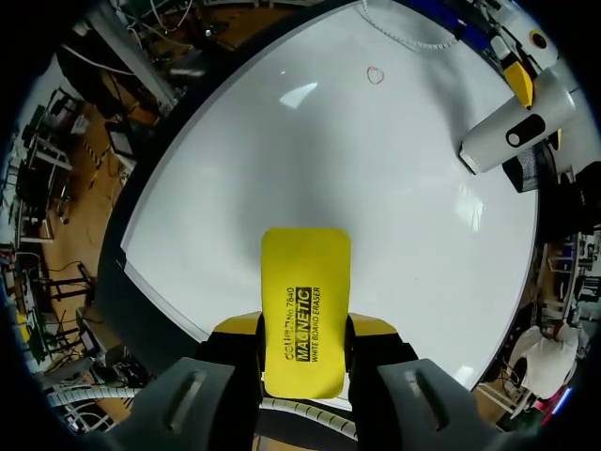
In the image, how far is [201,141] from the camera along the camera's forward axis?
0.18 metres

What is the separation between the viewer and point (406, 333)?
17.1cm

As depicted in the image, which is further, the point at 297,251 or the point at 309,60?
the point at 309,60

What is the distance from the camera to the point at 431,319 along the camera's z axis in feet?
0.57

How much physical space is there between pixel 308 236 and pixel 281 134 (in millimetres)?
130

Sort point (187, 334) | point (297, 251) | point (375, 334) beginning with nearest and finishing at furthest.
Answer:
point (375, 334) < point (297, 251) < point (187, 334)

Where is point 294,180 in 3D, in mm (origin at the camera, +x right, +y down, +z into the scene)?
(-10, -45, 178)

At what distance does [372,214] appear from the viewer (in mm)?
178

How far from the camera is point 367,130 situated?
0.18m

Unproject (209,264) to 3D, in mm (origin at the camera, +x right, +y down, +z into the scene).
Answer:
(-91, 33, 171)

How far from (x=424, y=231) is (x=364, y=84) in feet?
0.62

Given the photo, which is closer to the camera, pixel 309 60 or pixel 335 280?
pixel 335 280

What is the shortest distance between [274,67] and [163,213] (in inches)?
8.73

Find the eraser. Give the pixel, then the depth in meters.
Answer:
[306, 282], 0.102 meters

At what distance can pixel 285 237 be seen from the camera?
0.10m

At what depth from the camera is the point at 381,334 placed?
0.07m

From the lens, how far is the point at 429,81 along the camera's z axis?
0.641ft

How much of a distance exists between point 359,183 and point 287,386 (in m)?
0.17
